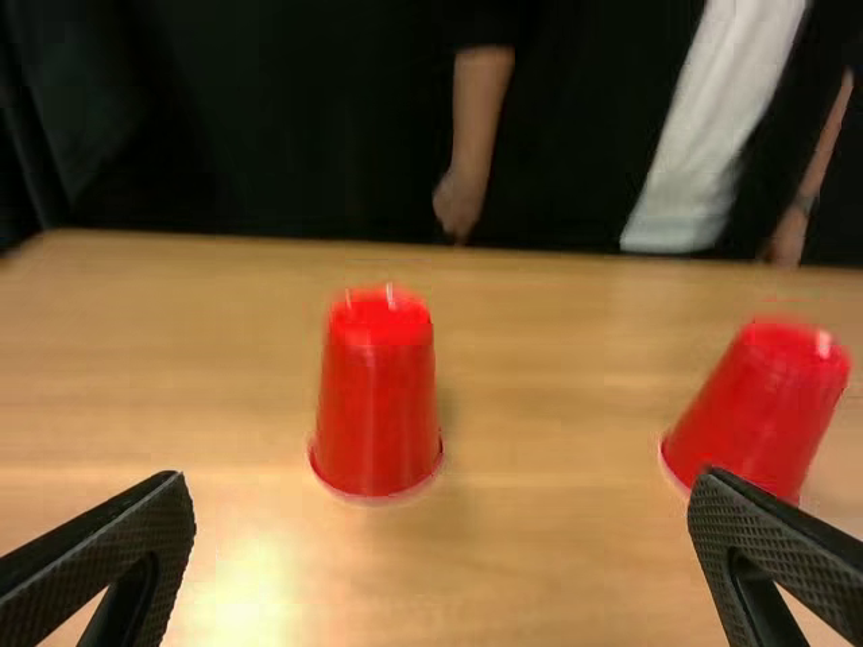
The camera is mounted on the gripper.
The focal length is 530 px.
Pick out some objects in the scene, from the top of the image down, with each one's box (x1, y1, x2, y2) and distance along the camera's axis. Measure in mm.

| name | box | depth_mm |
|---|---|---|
| red plastic cup | [310, 286, 442, 497] | 314 |
| red plastic cup | [661, 319, 851, 504] | 317 |

